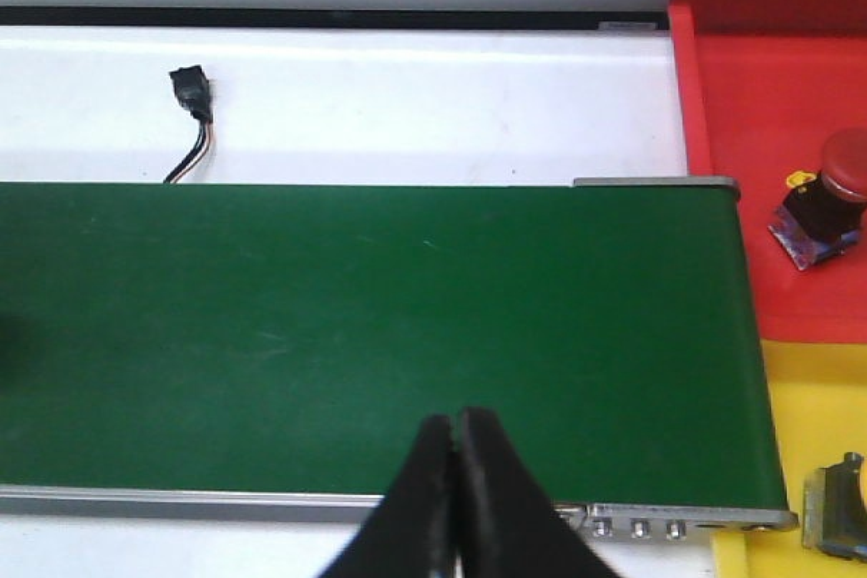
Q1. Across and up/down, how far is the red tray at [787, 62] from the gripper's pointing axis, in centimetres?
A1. Right: 21.0 centimetres and up: 3.9 centimetres.

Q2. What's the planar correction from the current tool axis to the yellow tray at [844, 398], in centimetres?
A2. Right: 19.1 centimetres and down: 11.2 centimetres.

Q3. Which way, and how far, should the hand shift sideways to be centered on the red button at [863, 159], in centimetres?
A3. Right: 18.7 centimetres.

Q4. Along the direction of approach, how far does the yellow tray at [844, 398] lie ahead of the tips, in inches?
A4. Approximately 8.5 inches.

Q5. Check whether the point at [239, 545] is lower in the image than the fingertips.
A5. Yes.

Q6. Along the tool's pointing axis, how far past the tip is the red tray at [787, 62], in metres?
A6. Approximately 0.380 metres.

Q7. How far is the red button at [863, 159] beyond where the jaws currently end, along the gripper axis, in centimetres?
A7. Approximately 23.3 centimetres.

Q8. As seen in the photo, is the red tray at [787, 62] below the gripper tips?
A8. No.

